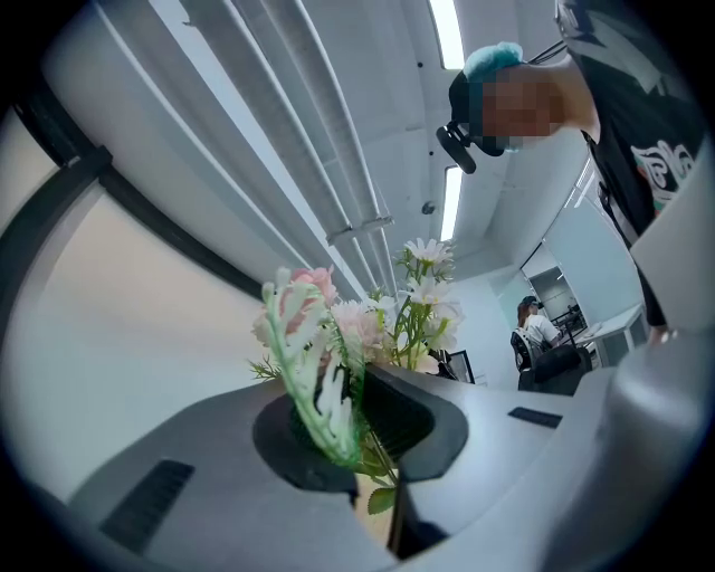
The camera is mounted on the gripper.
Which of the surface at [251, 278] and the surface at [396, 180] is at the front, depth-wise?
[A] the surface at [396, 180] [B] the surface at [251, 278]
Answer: B
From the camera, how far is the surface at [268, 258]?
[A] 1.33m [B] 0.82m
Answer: B
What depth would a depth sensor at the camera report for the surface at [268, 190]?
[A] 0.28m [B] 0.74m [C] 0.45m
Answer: B
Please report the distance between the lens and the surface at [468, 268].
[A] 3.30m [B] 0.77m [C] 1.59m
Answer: A
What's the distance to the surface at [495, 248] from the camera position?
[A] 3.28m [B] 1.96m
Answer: A
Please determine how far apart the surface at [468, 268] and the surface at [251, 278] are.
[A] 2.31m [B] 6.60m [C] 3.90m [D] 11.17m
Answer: C
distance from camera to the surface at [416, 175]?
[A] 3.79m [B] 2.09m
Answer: B
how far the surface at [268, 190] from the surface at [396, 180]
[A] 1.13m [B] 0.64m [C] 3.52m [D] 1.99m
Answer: D
